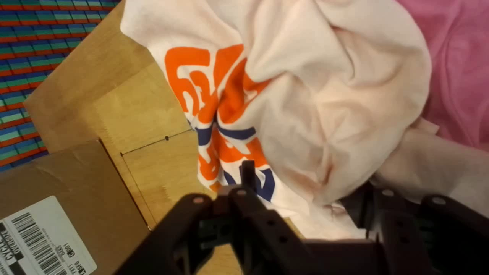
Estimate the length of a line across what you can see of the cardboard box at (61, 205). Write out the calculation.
Actual size ≈ 12.9 cm
Endpoints: (45, 156), (78, 256)
Size in the image = √((78 − 45)² + (256 − 156)²) = 105 px
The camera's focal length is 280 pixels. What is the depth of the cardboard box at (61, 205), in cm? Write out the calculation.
Distance from the camera = focal length × actual size / size in the image = 280 × 12.9 / 105 = 34.4 cm
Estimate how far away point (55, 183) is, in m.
0.34
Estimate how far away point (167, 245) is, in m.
0.09
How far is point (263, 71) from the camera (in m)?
0.14
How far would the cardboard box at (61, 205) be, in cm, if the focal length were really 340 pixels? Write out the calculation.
Distance from the camera = focal length × actual size / size in the image = 340 × 12.9 / 105 = 41.8 cm
